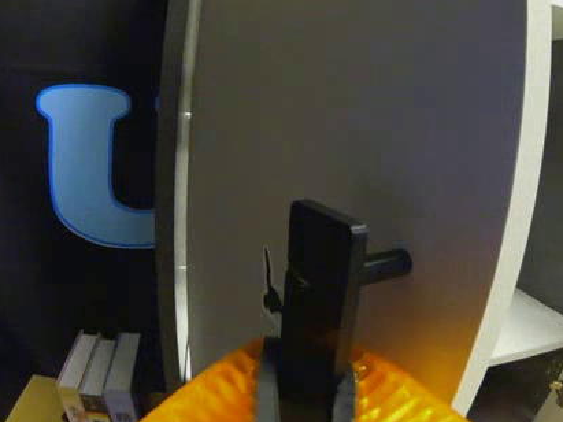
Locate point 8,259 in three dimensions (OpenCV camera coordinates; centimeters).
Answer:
(-42.1, 10.2, 58.6)

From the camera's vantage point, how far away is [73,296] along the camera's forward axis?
61.1 cm

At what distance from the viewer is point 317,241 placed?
0.109 metres

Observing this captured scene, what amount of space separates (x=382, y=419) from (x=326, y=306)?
0.035 m

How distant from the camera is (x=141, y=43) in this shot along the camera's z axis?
516 mm

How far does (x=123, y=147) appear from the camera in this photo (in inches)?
21.85

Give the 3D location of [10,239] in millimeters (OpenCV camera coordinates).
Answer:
(-411, 64, 577)

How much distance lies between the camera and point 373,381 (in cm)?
10.7

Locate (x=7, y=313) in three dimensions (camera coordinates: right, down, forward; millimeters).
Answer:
(-451, 210, 610)

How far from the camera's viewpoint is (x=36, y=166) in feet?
1.804

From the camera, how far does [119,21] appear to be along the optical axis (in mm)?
503

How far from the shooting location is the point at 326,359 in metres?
0.106

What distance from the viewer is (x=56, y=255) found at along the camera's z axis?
1.935 ft
